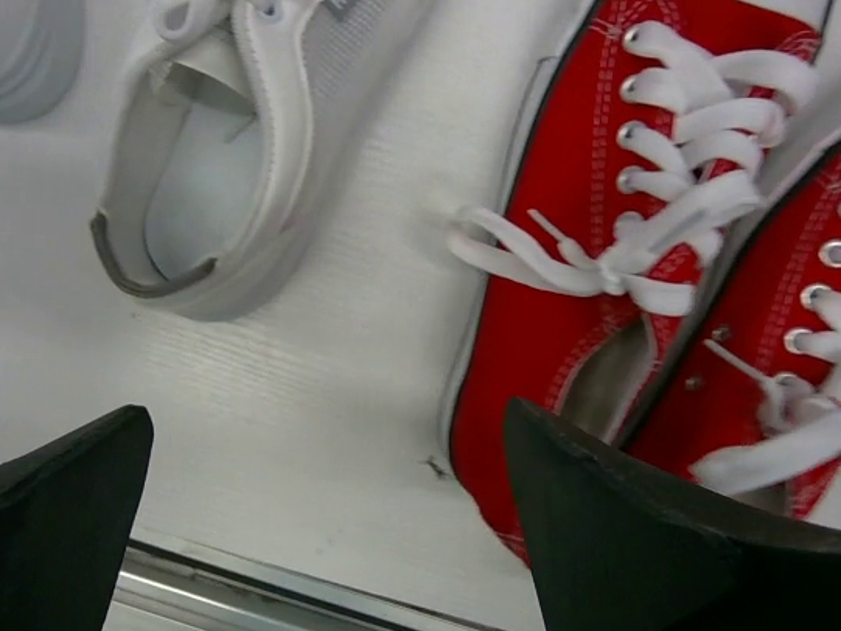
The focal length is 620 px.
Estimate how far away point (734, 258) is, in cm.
23.0
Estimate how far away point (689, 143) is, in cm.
19.7
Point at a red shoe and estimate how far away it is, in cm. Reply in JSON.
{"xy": [642, 154], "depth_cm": 20.2}
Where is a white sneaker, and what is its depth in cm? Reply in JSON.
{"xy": [258, 62], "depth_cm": 18.7}
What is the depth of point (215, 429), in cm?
28.7
